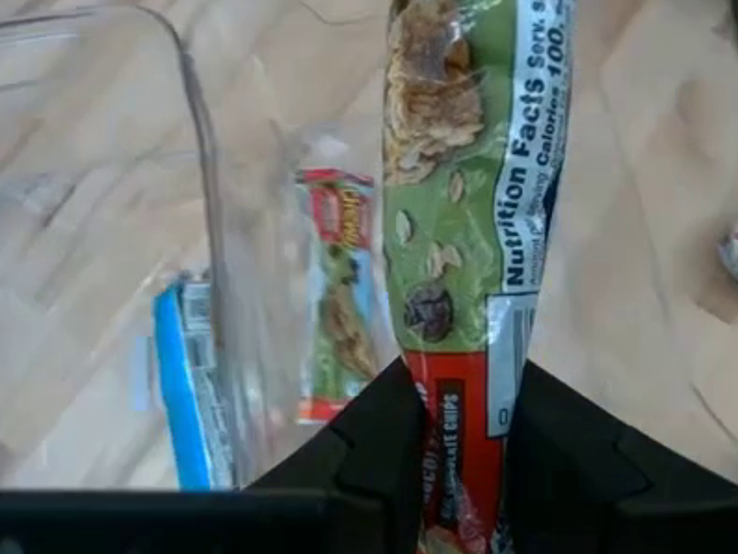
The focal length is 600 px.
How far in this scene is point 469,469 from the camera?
8.2 cm

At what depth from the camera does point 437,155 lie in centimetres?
7.8

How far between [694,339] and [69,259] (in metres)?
0.335

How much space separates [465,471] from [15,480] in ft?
0.986

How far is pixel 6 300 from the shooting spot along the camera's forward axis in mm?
334

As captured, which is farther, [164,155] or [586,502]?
[164,155]

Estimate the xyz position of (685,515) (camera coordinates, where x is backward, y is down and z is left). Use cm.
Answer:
(-4.3, 1.8, -2.3)

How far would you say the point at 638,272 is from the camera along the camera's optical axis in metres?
0.310

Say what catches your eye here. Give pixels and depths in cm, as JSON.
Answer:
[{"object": "green granola bar", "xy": [469, 177], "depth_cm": 7.6}]

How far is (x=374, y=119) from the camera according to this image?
1.136ft

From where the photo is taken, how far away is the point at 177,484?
0.298m

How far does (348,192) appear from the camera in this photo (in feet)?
1.016

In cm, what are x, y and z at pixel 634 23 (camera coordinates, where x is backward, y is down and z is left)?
(-35.0, -15.3, -16.0)

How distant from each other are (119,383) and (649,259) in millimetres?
284

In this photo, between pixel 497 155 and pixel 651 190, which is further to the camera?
pixel 651 190

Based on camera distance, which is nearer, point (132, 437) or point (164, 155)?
point (132, 437)

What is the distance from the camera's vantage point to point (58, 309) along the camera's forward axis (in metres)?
0.330

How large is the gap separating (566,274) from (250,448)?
182 millimetres
